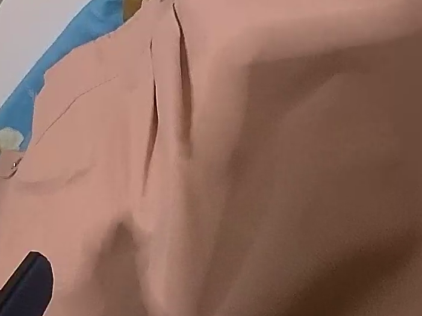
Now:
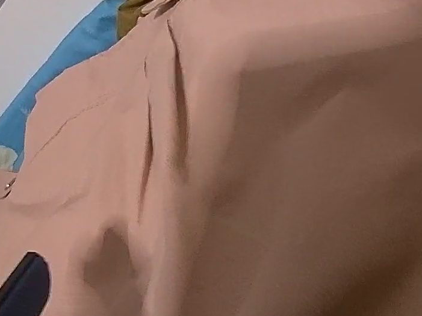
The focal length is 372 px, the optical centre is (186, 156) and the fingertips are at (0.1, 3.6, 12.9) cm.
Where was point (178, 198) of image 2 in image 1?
[180, 167]
